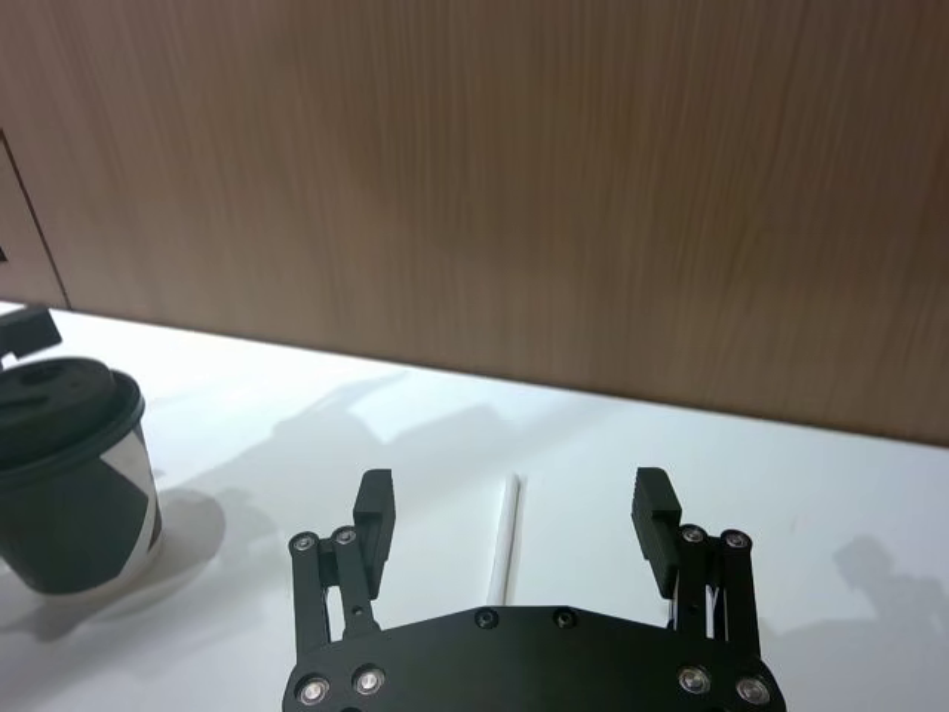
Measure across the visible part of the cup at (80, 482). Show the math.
Actual span ≈ 11.5 cm
Opposite edges: (80, 358), (80, 595)
Apparent span = 595 - 358 = 237 px
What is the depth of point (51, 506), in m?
0.25
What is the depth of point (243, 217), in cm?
48.1
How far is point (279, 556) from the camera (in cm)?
31.6
